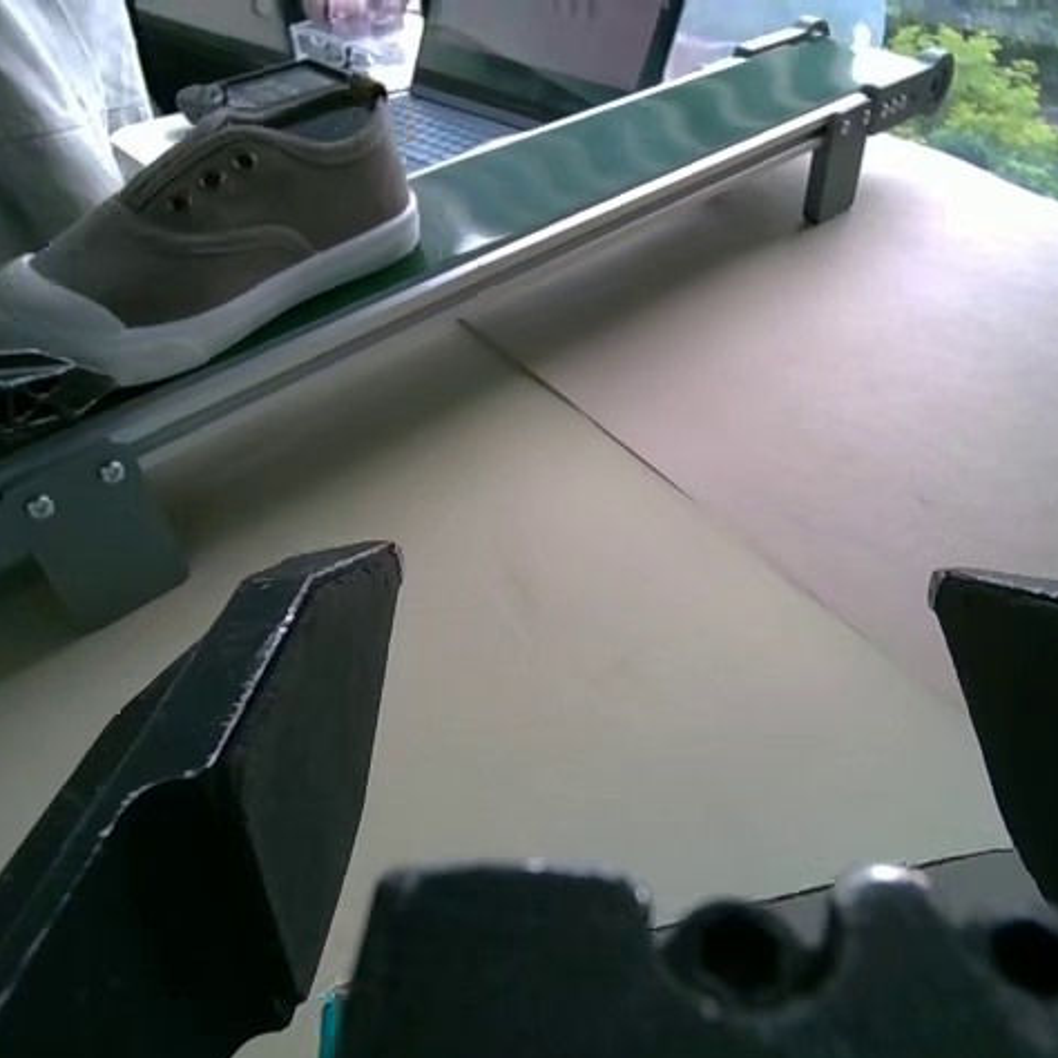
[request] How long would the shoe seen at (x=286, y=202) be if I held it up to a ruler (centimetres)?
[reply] approx. 15.5 cm
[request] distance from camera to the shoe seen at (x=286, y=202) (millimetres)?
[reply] approx. 326 mm
